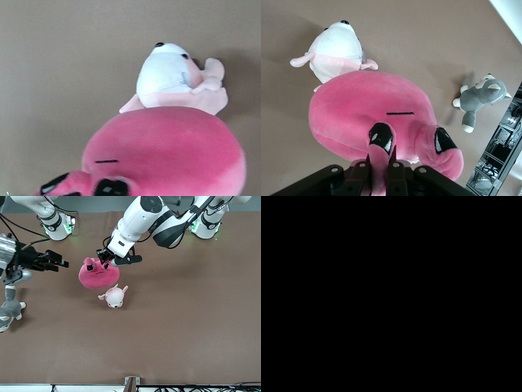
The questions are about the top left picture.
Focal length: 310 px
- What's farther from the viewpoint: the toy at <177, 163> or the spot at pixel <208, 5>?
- the spot at pixel <208, 5>
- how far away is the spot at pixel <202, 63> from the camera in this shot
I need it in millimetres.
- 582 millimetres
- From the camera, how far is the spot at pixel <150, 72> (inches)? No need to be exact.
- 18 inches
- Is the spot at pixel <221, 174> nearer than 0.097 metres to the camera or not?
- nope
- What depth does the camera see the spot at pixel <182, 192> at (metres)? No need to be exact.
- 0.21 metres
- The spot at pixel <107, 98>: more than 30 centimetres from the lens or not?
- yep
